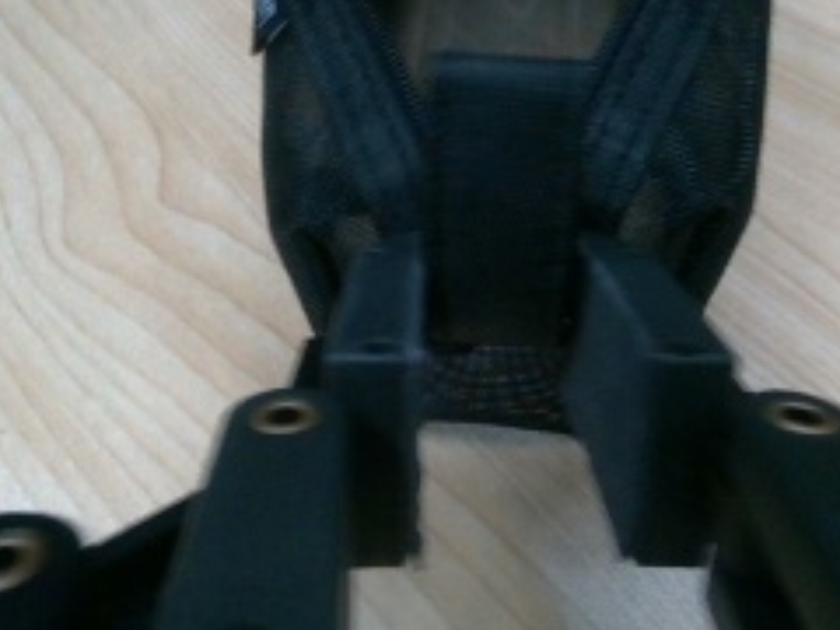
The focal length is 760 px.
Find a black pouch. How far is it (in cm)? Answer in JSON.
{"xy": [481, 120], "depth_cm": 8.4}
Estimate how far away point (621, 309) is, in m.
0.08
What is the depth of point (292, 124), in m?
0.10
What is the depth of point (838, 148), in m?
0.19
